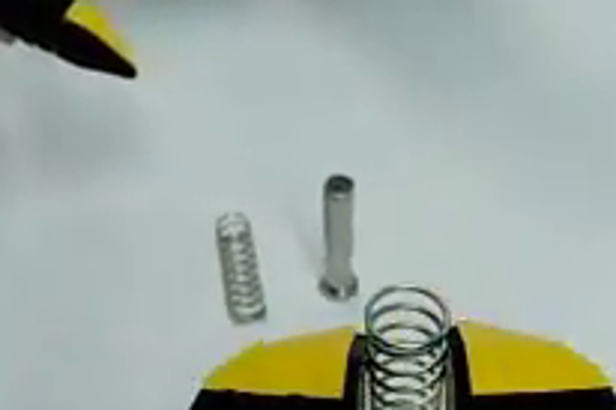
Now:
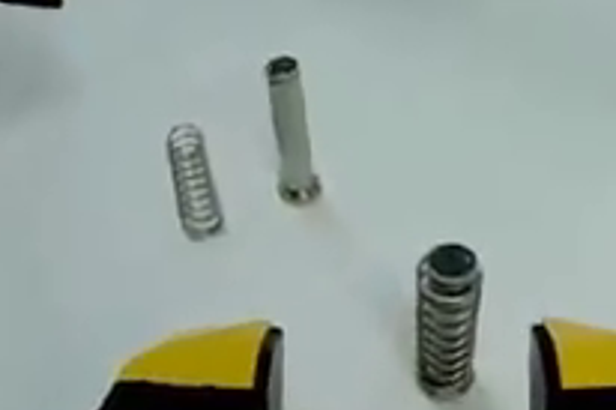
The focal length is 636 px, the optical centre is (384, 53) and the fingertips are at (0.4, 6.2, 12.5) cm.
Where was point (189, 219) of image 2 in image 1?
[235, 305]
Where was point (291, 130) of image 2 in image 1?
[339, 237]
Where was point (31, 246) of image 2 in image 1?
[82, 310]
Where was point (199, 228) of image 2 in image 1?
[243, 313]
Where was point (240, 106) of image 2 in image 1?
[283, 191]
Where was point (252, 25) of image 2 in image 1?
[303, 109]
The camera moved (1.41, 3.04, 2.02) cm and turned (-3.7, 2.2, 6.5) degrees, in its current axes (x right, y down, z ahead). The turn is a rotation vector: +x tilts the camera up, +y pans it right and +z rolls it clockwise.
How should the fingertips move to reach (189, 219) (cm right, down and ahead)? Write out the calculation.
In image 1: (235, 305)
Lens distortion: too large to triangulate
Estimated depth ≈ 22.0 cm
Right of the camera ≈ -7.1 cm
Down from the camera ≈ 6.1 cm
From the fingertips = (right, down, depth) − fingertips = (-7.1, 6.1, 22.0) − (0.4, 6.2, 12.5) = (-7.5, -0.1, 9.5) cm
Between the fingers? no
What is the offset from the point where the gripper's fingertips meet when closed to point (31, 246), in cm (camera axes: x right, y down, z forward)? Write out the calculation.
In image 1: (82, 310)
Lens distortion: too large to triangulate
Estimated depth ≈ 20.9 cm
Right of the camera ≈ -13.6 cm
Down from the camera ≈ 7.4 cm
From the fingertips = (right, down, depth) − fingertips = (-13.6, 7.4, 20.9) − (0.4, 6.2, 12.5) = (-14.0, 1.2, 8.4) cm
Between the fingers? no
